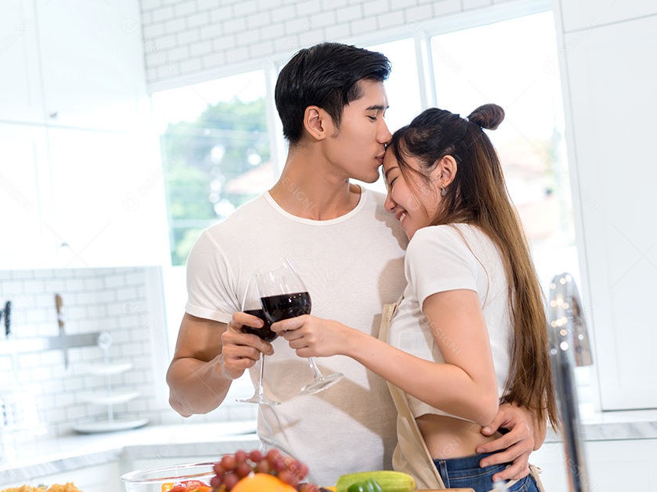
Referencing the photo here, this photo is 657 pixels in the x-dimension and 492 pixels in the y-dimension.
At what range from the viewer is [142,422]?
4.30m

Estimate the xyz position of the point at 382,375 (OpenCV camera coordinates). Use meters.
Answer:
(0.10, 0.23, 1.55)

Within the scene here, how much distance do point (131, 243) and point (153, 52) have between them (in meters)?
1.06

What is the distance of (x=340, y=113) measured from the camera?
79.4 inches

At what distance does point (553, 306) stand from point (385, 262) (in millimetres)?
989

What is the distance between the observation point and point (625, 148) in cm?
313

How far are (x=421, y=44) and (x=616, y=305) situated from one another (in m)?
1.50

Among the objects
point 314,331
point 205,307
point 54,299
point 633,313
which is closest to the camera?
point 314,331

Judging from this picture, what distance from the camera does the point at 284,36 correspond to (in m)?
4.19

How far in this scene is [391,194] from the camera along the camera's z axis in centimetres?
189

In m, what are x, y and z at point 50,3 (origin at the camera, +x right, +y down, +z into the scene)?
(-1.27, -1.11, 4.01)

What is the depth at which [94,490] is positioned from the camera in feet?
11.8

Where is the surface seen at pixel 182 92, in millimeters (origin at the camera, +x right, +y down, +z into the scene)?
(-766, -806, 4576)

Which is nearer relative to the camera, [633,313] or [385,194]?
[385,194]

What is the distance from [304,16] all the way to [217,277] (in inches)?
94.8

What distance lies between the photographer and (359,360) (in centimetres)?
154

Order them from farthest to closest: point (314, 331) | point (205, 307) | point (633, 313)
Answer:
point (633, 313)
point (205, 307)
point (314, 331)

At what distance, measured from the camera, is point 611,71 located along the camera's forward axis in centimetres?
315

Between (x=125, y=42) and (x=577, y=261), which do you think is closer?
(x=577, y=261)

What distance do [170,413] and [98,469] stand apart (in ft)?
2.57

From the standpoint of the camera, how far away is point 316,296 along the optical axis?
203 cm

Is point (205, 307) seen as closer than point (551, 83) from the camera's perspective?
Yes

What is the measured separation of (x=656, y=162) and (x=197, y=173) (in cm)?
238
